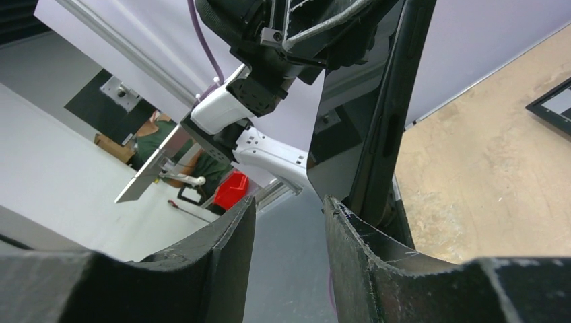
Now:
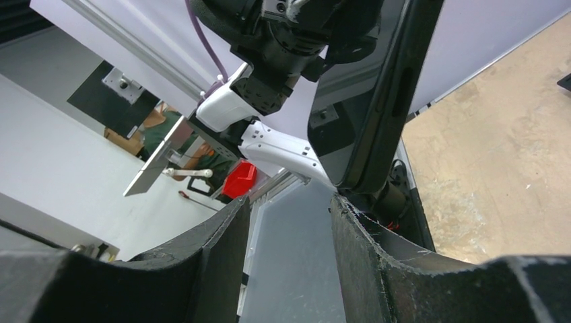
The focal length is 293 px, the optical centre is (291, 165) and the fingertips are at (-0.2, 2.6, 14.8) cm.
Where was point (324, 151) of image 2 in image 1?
[323, 157]
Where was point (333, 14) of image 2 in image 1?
[324, 49]
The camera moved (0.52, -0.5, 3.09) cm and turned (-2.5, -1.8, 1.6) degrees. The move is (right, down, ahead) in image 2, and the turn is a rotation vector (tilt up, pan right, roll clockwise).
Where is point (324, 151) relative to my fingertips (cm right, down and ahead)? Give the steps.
Match in image 1: (323, 157)
Lens distortion: small
Corrected for the turn = (323, 157) rotated by (2.5, 1.8, -1.6) degrees = (332, 143)
Disparity in x = 332 − 324 = 8 px, too small to triangulate
Depth by eye ≈ 16.0 cm
Right of the camera = (x − centre x) × depth ÷ focal length = (324 − 291) × 16.0 ÷ 293 = 1.8 cm
Down from the camera = (y − centre y) × depth ÷ focal length = (151 − 165) × 16.0 ÷ 293 = -0.8 cm
Offset = (right, down, depth) − fingertips = (1.8, -0.8, 16.0) − (-0.2, 2.6, 14.8) = (2.0, -3.4, 1.2) cm
Between the fingers? no
